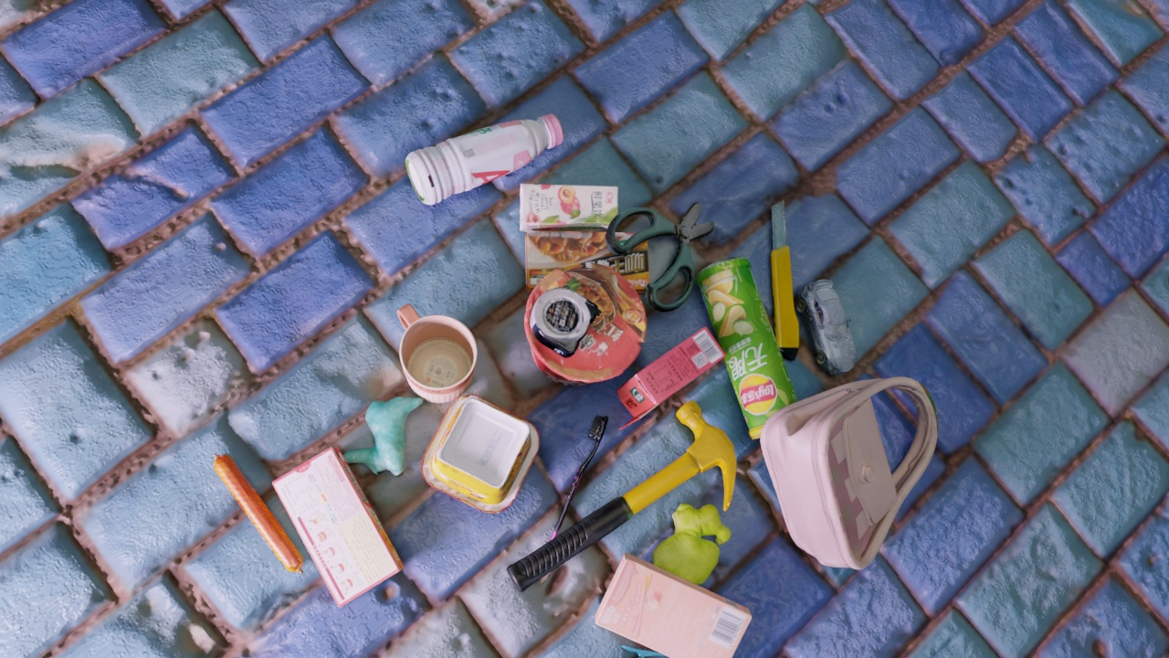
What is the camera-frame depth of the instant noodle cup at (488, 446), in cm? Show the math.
Edge pixels: (503, 409), (458, 499)
True size across the line of sight ≈ 11.1 cm
Size in the image = √((503 - 458)² + (499 - 409)²) = 101 px
Focal length ≈ 840 px
Depth = focal length · true size / size in the image = 840 · 11.1 / 101 = 92.3 cm
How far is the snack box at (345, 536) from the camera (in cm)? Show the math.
Edge pixels: (303, 462), (372, 588)
True size across the line of sight ≈ 15.7 cm
Size in the image = √((372 - 303)² + (588 - 462)²) = 144 px
Depth = focal length · true size / size in the image = 840 · 15.7 / 144 = 91.6 cm
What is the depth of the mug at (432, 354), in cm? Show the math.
Edge pixels: (437, 315), (437, 404)
True size across the line of sight ≈ 10.1 cm
Size in the image = 404 - 315 = 89 px
Depth = focal length · true size / size in the image = 840 · 10.1 / 89 = 95.3 cm
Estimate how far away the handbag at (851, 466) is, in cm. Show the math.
Edge pixels: (856, 381), (855, 570)
True size across the line of sight ≈ 22.1 cm
Size in the image = √((856 - 855)² + (570 - 381)²) = 189 px
Depth = focal length · true size / size in the image = 840 · 22.1 / 189 = 98.2 cm
